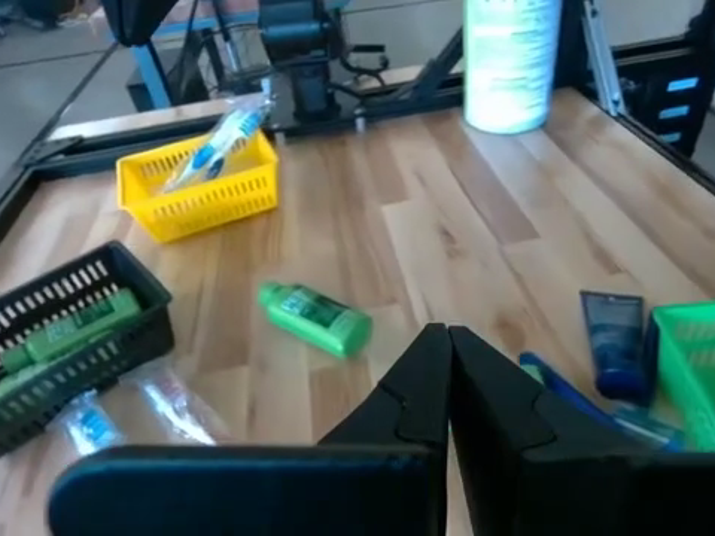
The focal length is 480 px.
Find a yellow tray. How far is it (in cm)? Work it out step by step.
Position in the image: (200, 207)
Opposite edges: (119, 206), (276, 163)
Size in the image = sqrt((276 - 119)^2 + (206 - 163)^2) = 163 px
Physical size ≈ 14.9 cm
Distance from the camera = focal length * physical size / size in the image = 480 * 14.9 / 163 = 43.9 cm
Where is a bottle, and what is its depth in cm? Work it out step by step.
Position in the image: (306, 313)
Opposite edges: (302, 338), (322, 295)
Size in the image = sqrt((322 - 302)^2 + (338 - 295)^2) = 47 px
Physical size ≈ 3.6 cm
Distance from the camera = focal length * physical size / size in the image = 480 * 3.6 / 47 = 36.8 cm
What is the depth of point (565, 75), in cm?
67.5
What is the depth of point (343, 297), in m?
0.409
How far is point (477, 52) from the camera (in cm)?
54.9
